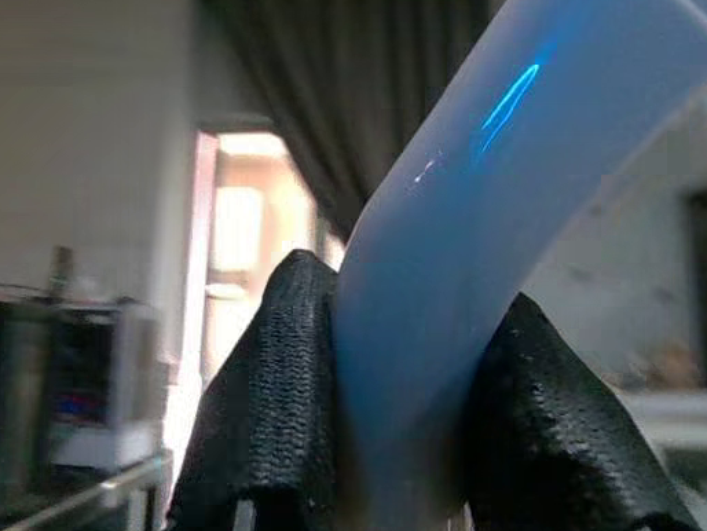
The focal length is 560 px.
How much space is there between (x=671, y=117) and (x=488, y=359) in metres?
0.037

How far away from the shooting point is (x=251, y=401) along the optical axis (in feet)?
0.188

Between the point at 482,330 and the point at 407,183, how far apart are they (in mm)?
20

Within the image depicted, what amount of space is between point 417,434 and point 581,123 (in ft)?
0.138

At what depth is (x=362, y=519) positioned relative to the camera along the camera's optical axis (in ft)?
0.240

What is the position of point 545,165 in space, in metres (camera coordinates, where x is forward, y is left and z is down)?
(0.064, -0.022, -0.012)

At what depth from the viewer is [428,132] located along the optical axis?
70mm

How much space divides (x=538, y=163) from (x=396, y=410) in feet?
0.112

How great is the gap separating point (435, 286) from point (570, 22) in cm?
3.4

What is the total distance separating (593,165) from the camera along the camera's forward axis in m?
0.066

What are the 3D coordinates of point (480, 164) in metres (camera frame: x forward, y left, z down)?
(0.064, -0.015, -0.012)

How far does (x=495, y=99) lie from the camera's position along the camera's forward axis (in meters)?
0.064

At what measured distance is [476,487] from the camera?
6.8 centimetres

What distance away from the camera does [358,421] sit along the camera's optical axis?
2.78 inches

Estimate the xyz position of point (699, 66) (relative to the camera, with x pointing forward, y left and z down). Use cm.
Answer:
(6.4, -4.0, -2.3)

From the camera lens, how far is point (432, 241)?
2.57 inches

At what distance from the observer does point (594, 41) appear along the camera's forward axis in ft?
0.202

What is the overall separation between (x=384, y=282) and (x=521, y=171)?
0.068 feet
